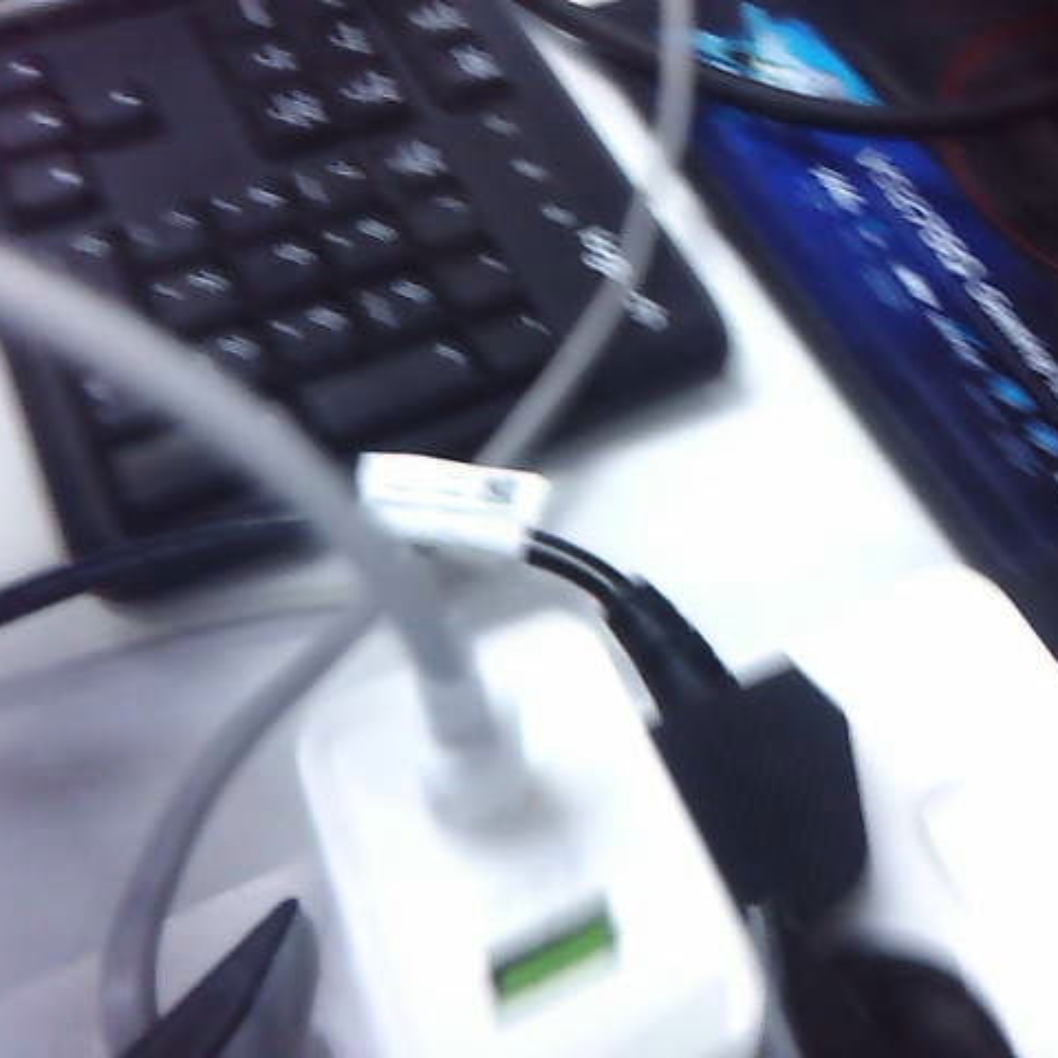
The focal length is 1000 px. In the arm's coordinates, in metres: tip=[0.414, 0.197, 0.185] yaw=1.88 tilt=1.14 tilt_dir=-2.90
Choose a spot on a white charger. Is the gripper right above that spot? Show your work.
White charger: pixel (556, 924)
Spot straight below the gripper: (531, 915)
Gap right in the image ≈ 0.002 m
Gap up in the image ≈ -0.002 m
Image right, in the arm's axes = (cos(yaw), sin(yaw)) = (cos(1.88), sin(1.88)) = (-0.304, 0.953)
Image up, in the arm's axes = (-sin(yaw), cos(yaw)) = (-0.953, -0.304)
Move = gap right * image right + gap up * image up = 0.002 * (-0.304, 0.953) + (-0.002) * (-0.953, -0.304) = (0.001, 0.003) m
Target = tip + move = (0.414, 0.197) + (0.001, 0.003) = (0.415, 0.200) m
Length of the move = sqrt(0.001^2 + 0.003^2) = 0.003 m
Lined up (within 0.02 m)? 0.003 < 0.02, so yes
